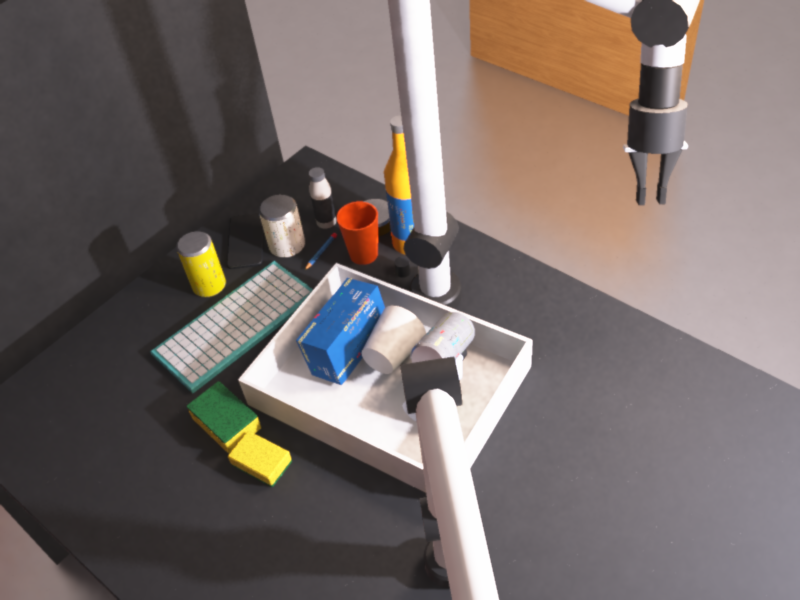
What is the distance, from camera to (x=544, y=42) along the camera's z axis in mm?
3083

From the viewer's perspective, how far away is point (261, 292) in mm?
1652

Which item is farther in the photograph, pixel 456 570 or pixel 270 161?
pixel 270 161

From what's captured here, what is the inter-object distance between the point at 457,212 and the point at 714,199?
0.820m

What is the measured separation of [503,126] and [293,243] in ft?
5.148

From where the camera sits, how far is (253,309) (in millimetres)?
1625

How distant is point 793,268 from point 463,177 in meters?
1.068

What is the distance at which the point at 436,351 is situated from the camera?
1.368m

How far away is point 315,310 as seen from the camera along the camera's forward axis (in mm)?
1586

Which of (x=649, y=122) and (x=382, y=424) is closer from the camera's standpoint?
(x=649, y=122)

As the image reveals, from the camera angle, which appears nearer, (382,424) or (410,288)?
(382,424)

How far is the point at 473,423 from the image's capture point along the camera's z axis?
4.715ft

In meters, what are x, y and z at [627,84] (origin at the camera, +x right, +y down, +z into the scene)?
(0.785, -0.744, 2.962)

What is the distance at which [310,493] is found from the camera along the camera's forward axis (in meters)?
1.381

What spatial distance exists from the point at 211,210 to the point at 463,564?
1.314 m

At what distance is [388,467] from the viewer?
54.03 inches

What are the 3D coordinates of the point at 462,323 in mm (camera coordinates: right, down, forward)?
(105, 39, 1439)
